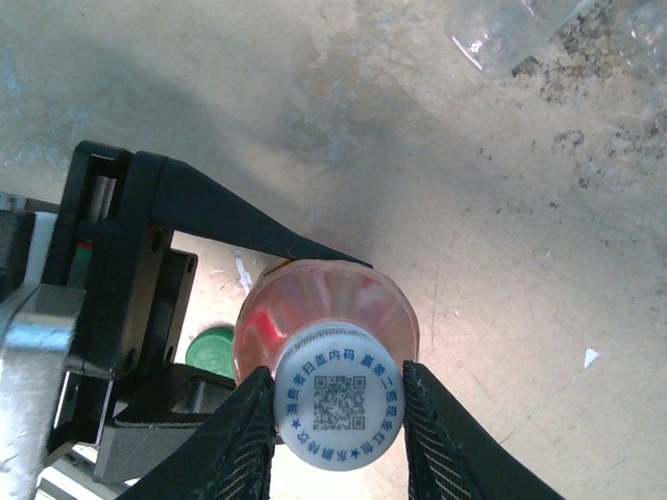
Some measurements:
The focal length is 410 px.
- 2 inches wide hole, the white cap at 339,403 pass or not
(Y/N)
- Y.
- Checking: how far is the white cap at 339,403 from my camera right now?
- About 3.5 inches.
